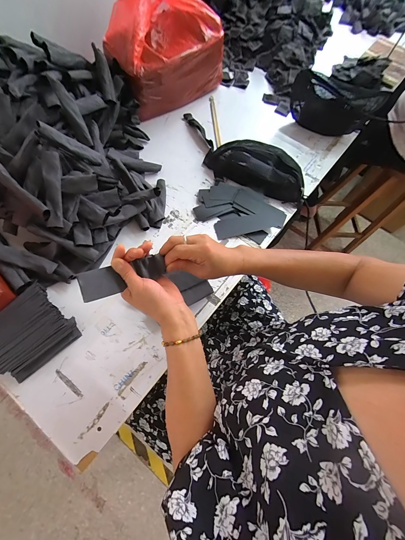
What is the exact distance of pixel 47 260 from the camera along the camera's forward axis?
0.495 metres

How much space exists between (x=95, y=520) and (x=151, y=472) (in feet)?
0.971

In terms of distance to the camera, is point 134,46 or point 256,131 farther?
point 256,131

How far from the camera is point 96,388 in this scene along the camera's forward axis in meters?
0.439

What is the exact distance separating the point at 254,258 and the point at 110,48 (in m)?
0.753

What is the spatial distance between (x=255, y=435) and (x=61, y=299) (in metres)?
0.487

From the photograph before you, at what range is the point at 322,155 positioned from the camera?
0.838m

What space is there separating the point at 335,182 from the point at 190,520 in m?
1.633

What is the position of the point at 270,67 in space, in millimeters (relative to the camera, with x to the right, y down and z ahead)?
(242, -739, 985)

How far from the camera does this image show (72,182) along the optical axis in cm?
49.9

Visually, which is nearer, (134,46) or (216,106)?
(134,46)

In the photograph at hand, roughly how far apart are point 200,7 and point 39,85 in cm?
48.8

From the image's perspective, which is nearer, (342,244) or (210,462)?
(210,462)

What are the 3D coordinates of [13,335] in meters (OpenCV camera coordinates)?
(-0.393, 0.139, 0.430)

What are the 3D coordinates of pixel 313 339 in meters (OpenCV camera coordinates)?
(0.133, 0.090, 0.291)

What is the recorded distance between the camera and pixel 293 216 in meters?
0.720

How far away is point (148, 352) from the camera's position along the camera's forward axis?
485 millimetres

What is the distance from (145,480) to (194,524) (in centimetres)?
110.6

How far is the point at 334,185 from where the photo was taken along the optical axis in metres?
1.474

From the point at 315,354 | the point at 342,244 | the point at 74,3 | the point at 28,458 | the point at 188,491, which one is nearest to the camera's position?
the point at 188,491

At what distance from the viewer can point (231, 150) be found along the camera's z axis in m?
0.707

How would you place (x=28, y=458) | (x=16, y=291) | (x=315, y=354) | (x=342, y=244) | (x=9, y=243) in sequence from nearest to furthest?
1. (x=315, y=354)
2. (x=16, y=291)
3. (x=9, y=243)
4. (x=28, y=458)
5. (x=342, y=244)

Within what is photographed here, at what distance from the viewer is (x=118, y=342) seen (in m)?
0.490
